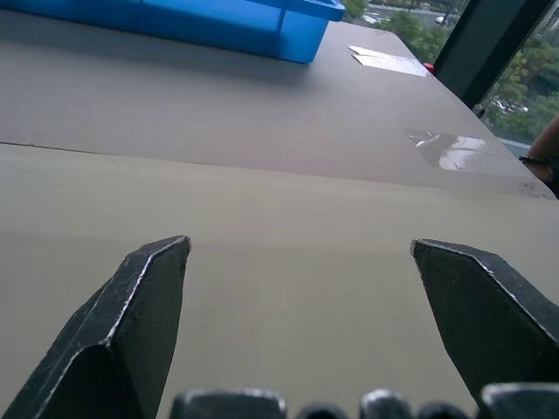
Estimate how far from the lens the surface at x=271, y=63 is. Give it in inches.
12.6 inches

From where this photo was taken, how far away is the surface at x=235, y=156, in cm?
20.1 centimeters

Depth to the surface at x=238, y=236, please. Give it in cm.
15.5 centimeters

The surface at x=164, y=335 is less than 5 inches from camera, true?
Yes

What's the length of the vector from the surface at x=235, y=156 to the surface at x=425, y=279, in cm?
13.4 centimeters

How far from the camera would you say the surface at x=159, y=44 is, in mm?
281 millimeters

